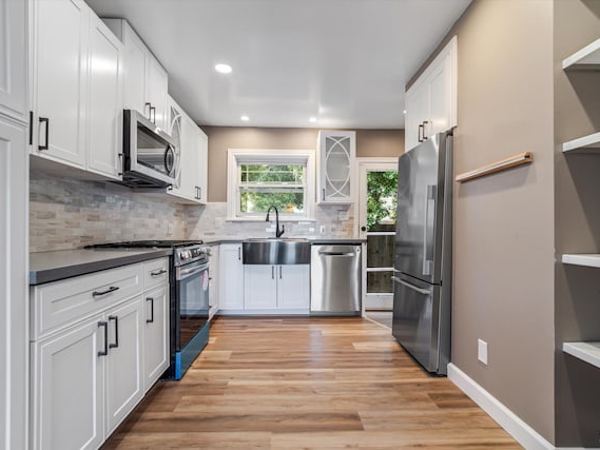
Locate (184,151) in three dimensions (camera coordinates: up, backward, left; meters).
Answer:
(0.77, -3.42, 1.21)

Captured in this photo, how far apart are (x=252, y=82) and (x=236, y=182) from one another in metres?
1.61

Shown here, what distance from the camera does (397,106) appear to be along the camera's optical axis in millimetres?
3672

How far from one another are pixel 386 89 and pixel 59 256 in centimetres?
298

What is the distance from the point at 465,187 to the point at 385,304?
8.72 feet

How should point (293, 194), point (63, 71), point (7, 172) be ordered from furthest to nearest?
point (293, 194)
point (63, 71)
point (7, 172)

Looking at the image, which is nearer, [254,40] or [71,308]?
[71,308]

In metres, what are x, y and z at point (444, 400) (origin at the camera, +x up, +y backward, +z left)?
(-1.06, -1.98, -0.87)

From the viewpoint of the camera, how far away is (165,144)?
8.49ft

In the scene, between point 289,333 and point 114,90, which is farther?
point 289,333

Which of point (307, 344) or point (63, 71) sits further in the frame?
point (307, 344)

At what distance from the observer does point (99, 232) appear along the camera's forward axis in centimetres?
241

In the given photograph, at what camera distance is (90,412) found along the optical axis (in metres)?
1.31

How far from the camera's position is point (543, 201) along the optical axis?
4.71 ft

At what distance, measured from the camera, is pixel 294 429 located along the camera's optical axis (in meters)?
1.69

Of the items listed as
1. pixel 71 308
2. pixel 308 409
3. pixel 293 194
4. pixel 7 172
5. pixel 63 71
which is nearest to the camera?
pixel 7 172

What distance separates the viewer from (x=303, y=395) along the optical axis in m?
2.03

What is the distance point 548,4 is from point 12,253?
2178 millimetres

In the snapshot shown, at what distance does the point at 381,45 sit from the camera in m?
2.47

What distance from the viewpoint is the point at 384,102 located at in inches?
140

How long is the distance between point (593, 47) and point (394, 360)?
7.31 ft

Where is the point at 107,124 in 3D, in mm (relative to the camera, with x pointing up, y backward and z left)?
(596, -1952, 1148)

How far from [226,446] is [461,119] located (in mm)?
2337
